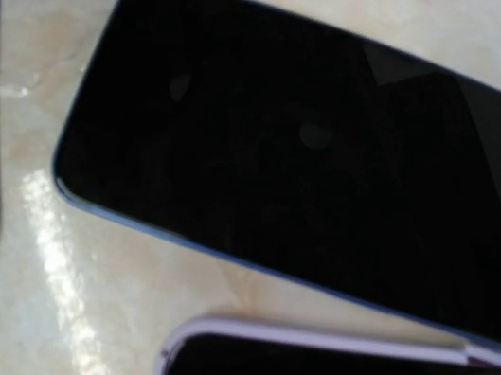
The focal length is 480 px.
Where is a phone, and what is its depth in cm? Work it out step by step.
Location: (259, 136)
Edge pixels: (286, 277), (365, 39)
Size in pixels = √((365 - 286)² + (277 - 39)²) = 251 px
Real size ≈ 7.0 cm
Depth = focal length × real size / size in pixels = 480 × 7.0 / 251 = 13.4 cm
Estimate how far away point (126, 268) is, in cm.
13.2
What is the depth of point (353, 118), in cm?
13.0
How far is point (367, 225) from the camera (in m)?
0.13
